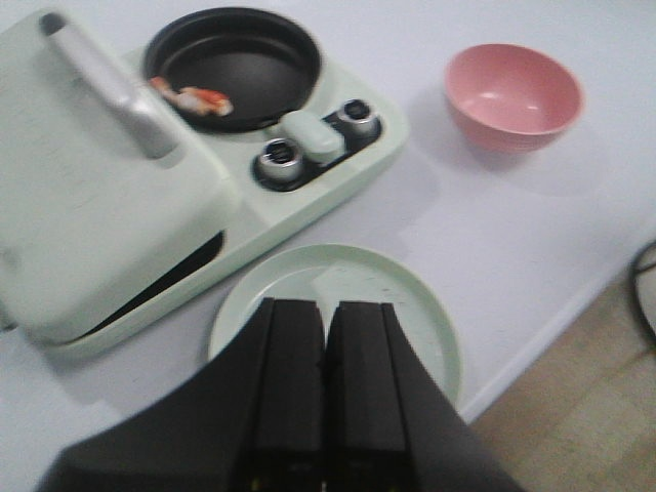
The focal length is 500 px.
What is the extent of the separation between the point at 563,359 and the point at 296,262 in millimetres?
1004

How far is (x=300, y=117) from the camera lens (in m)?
0.412

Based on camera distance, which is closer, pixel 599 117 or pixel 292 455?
pixel 292 455

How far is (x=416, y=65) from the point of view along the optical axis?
601 mm

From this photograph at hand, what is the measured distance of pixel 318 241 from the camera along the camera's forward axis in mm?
452

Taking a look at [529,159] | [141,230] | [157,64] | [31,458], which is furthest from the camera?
[529,159]

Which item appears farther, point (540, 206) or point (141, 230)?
point (540, 206)

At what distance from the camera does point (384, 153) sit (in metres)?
0.439

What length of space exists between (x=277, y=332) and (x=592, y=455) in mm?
1225

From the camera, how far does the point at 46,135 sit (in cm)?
35.5

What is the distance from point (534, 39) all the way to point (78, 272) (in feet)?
1.922

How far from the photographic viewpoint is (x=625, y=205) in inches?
19.13

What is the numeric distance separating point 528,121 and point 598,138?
0.078 m

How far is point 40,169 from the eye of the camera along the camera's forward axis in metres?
0.343

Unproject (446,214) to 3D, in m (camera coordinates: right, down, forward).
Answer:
(0.111, -0.008, 0.475)

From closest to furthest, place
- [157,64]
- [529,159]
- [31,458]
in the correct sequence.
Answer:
[31,458] < [157,64] < [529,159]

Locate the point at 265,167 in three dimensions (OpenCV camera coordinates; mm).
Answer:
(-51, -45, 405)

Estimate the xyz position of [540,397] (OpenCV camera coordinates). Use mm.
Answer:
(477, 392, 1142)

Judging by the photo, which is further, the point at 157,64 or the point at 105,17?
the point at 105,17

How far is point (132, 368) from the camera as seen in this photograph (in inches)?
15.03

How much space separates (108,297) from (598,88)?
22.02 inches

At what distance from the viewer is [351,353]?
93 mm
